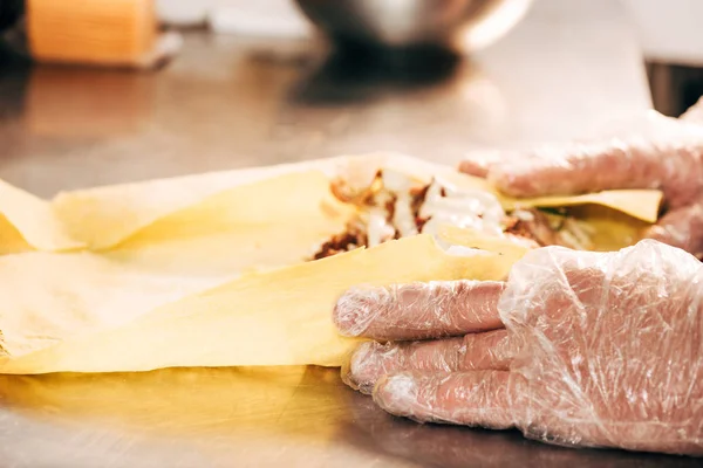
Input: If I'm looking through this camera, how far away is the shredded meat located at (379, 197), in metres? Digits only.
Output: 0.671
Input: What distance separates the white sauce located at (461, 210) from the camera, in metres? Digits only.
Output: 0.650
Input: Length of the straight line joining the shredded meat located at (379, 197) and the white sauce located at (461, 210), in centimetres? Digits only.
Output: 4.3
